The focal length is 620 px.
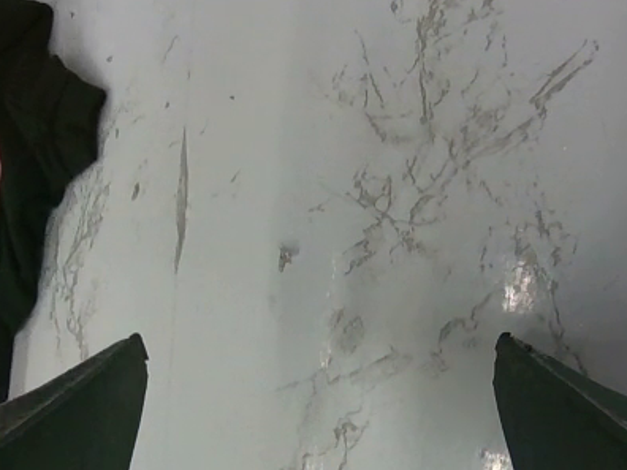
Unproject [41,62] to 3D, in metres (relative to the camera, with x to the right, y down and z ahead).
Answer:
(-0.123, -0.078, 0.286)

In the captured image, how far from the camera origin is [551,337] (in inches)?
5.66

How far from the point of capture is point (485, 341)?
155mm

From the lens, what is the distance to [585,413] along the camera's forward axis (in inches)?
3.81

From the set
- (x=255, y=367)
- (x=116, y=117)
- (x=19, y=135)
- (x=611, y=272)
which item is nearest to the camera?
(x=611, y=272)

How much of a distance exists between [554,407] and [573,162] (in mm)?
60

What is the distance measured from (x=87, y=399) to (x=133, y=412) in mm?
28

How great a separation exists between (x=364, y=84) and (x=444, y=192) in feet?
0.14

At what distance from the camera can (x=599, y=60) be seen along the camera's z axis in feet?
0.46

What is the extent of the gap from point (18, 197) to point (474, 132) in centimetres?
22.0

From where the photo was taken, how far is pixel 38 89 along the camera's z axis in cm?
27.6

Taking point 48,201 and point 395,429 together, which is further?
point 48,201

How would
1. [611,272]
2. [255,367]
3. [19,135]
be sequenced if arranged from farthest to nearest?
[19,135] → [255,367] → [611,272]

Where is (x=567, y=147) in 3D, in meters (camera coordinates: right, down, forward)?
(0.059, -0.020, 0.143)

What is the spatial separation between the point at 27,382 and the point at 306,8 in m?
0.23

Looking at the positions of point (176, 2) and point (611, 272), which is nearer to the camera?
point (611, 272)

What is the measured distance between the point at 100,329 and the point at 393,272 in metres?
0.15

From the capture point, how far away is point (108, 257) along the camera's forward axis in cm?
26.2

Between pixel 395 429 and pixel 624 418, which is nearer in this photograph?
pixel 624 418

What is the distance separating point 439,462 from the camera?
0.16m

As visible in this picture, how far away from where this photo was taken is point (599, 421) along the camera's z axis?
0.09 meters

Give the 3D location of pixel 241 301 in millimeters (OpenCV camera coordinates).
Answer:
(-24, 23, 210)

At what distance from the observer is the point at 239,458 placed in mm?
209
